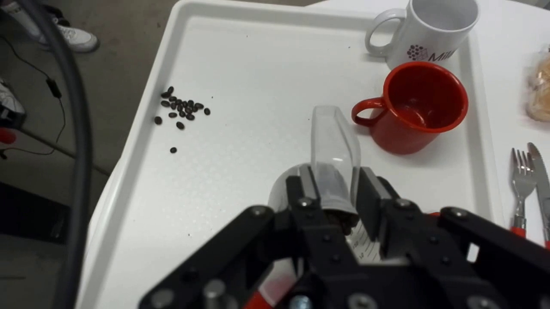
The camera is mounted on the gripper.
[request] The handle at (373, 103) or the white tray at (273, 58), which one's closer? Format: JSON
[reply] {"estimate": "handle"}
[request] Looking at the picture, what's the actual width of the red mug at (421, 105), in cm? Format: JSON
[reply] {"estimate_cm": 8.1}
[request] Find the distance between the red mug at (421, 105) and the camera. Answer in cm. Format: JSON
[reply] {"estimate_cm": 40.9}
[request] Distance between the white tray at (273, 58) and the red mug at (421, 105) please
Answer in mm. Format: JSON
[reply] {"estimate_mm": 214}
